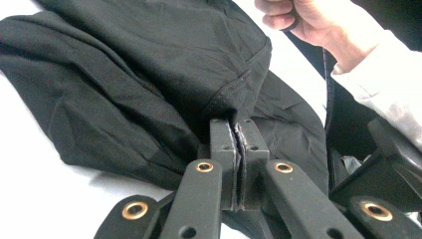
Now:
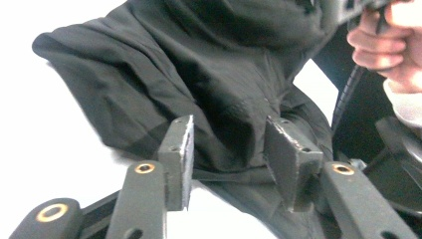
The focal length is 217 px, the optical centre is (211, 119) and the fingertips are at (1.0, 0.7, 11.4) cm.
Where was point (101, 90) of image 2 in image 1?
[57, 97]
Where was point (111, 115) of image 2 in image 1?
[72, 125]
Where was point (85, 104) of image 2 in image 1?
[41, 116]
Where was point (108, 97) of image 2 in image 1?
[67, 104]
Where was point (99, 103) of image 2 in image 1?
[56, 113]
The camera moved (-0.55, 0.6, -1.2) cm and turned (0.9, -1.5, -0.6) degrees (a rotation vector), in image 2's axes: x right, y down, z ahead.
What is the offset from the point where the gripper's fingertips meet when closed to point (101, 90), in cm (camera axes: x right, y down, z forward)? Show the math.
Match in image 1: (57, 97)
Lens distortion: small
Without the rotation = (57, 97) rotated by (-0.9, 1.5, 0.6) degrees = (66, 99)
Shift in x = 66 - 101 = -35 px
Pixels from centre = 66 - 211 = -145 px
Depth = (focal length * move right - pixels from centre * move ahead) / shift = (217 * (-0.55) - (-145) * (-1.2)) / (-35) = (-119.35 - 174) / (-35) = -293.35 / (-35) = 8.4 cm
Right of the camera = (x - centre x) * depth / focal length = (101 - 211) * 8.4 / 217 = -4.3 cm
Down from the camera = (y - centre y) * depth / focal length = (90 - 119) * 8.4 / 217 = -1.1 cm
Offset = (right, down, depth) - fingertips = (-4.3, -1.1, 8.4) - (1.0, 0.7, 11.4) = (-5.3, -1.8, -3.0) cm
Between the fingers? no
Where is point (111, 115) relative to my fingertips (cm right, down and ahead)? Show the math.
Match in image 1: (72, 125)
Lens distortion: small
Without the rotation = (72, 125) rotated by (-0.9, 1.5, 0.6) degrees = (80, 127)
Shift in x = 80 - 111 = -31 px
Pixels from centre = 80 - 211 = -131 px
Depth = (focal length * move right - pixels from centre * move ahead) / shift = (217 * (-0.55) - (-131) * (-1.2)) / (-31) = (-119.35 - 157.2) / (-31) = -276.55 / (-31) = 8.9 cm
Right of the camera = (x - centre x) * depth / focal length = (111 - 211) * 8.9 / 217 = -4.1 cm
Down from the camera = (y - centre y) * depth / focal length = (115 - 119) * 8.9 / 217 = -0.2 cm
Offset = (right, down, depth) - fingertips = (-4.1, -0.2, 8.9) - (1.0, 0.7, 11.4) = (-5.1, -0.9, -2.5) cm
Between the fingers? no
